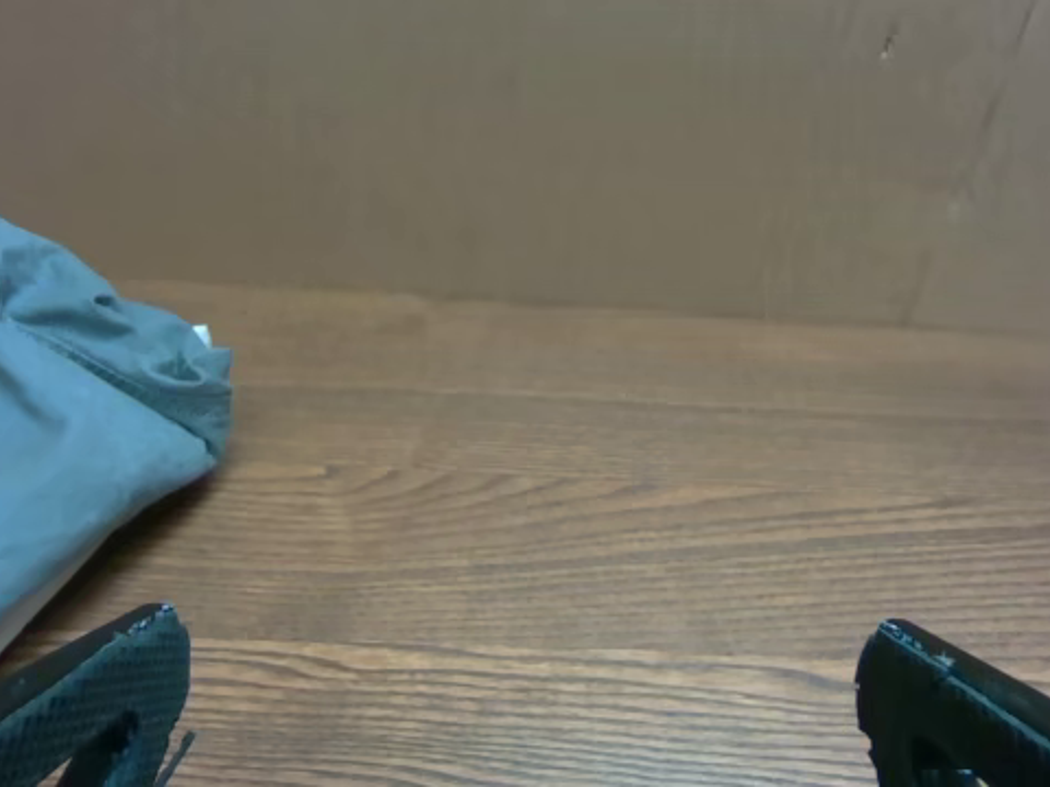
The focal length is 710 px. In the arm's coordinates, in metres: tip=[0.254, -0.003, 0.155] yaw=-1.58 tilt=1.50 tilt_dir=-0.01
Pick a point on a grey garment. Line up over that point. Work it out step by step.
Grey garment: at (29, 394)
Going straight down, the gripper lands: below the image
Gap right in the image ≈ -0.201 m
Gap up in the image ≈ 0.185 m
Image right, in the arm's axes = (cos(yaw), sin(yaw)) = (cos(-1.58), sin(-1.58)) = (-0.009, -1.000)
Image up, in the arm's axes = (-sin(yaw), cos(yaw)) = (1.000, -0.009)
Move = gap right × image right + gap up × image up = -0.201 × (-0.009, -1.000) + 0.185 × (1.000, -0.009) = (0.187, 0.199) m
Target = tip + move = (0.254, -0.003) + (0.187, 0.199) = (0.441, 0.196) m
Length of the move = √(0.187² + 0.199²) = 0.273 m
Already lined up (within 0.02 m)? 0.273 ≥ 0.02, so no
